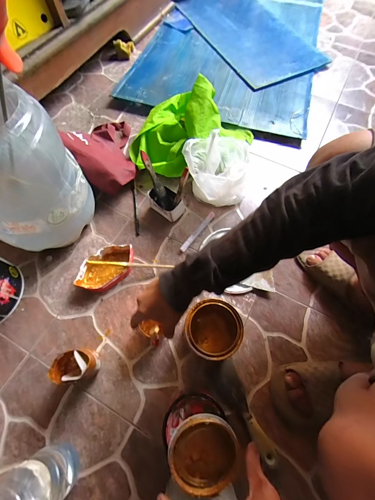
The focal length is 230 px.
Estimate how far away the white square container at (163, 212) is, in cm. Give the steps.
Edge pixels: (149, 190), (182, 215)
Physical size ≈ 11.3 cm
Size in the image = √((182 - 149)² + (215 - 190)²) = 41 px
Distance from the camera = focal length · physical size / size in the image = 230 · 11.3 / 41 = 63.4 cm
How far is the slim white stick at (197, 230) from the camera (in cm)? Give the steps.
Edge pixels: (214, 212), (180, 252)
Physical size ≈ 14.3 cm
Size in the image = √((214 - 180)² + (252 - 212)²) = 52 px
Distance from the camera = focal length · physical size / size in the image = 230 · 14.3 / 52 = 63.2 cm
